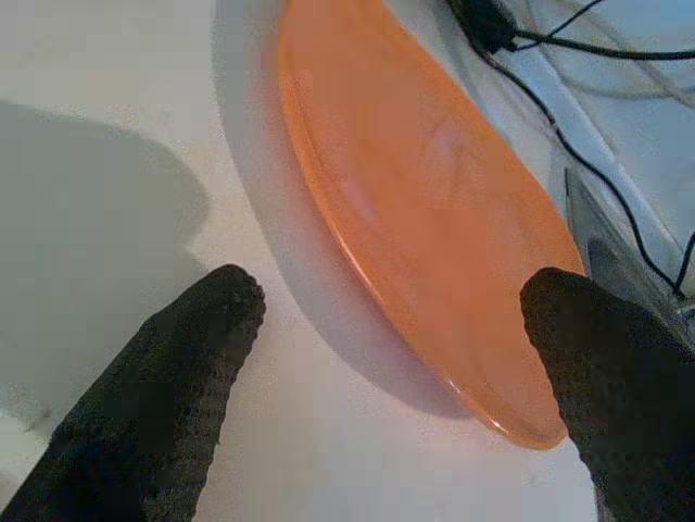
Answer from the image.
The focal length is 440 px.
**Depth to pixel (582, 120), please. Give it in centimetres. Use a full sentence.**
The camera is separated from pixel (582, 120) by 49.1 centimeters.

**Distance of pixel (140, 361) from the lens (centimetres)? Use a full sentence.**
Pixel (140, 361) sits 6.7 centimeters from the camera.

**Under 7 centimeters from the camera, pixel (267, 163)? Write 1 for yes and 0 for no.**
0

**What is the direct line distance between pixel (161, 258) and pixel (397, 489) (centimetres)? Tell me briefly.**
Straight-line distance, pixel (161, 258) to pixel (397, 489): 9.5 centimeters.

**Can you tell if pixel (653, 126) is more than 100 centimeters away from the camera? Write 1 for yes and 0 for no.**
0

**Report the depth value at pixel (397, 489). Give it in centimetres. Use a full sentence.**
Measured from the camera, pixel (397, 489) is 13.1 centimeters away.

**What's the spatial distance between pixel (134, 177) and pixel (267, 163) (centimetres)? Use a full sentence.**
The distance from pixel (134, 177) to pixel (267, 163) is 4.5 centimeters.

